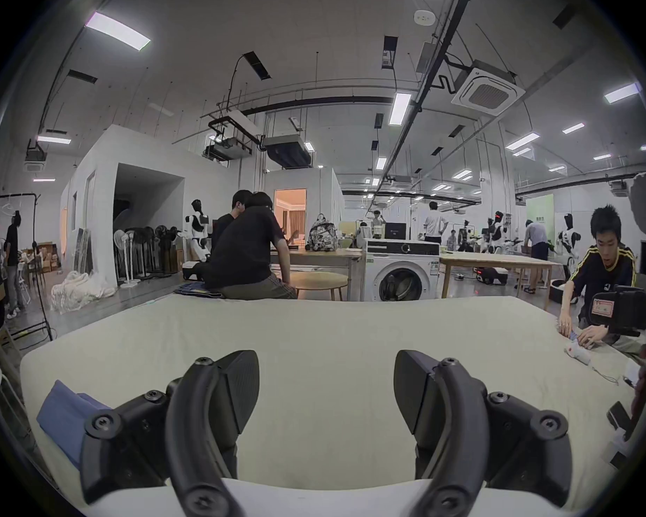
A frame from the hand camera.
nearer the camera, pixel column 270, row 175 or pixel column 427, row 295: pixel column 427, row 295
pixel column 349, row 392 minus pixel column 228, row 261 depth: -0.62 m
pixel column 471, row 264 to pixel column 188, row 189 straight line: 5.75 m
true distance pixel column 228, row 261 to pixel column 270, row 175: 6.41 m
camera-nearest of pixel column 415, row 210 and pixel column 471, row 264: pixel column 471, row 264
